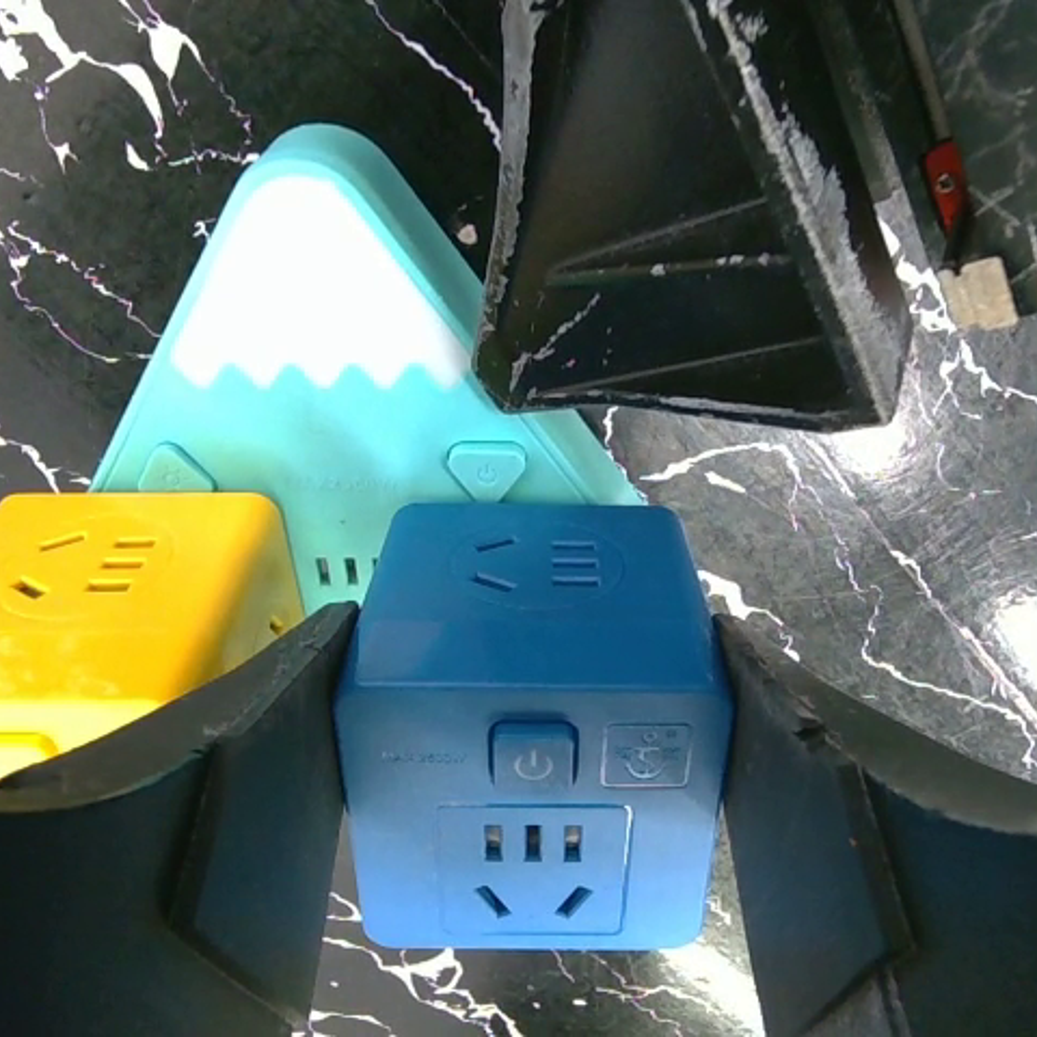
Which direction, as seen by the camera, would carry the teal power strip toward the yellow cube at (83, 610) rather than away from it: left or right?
left
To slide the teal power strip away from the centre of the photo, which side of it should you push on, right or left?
right
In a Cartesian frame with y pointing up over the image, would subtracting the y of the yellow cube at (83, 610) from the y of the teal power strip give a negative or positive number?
positive
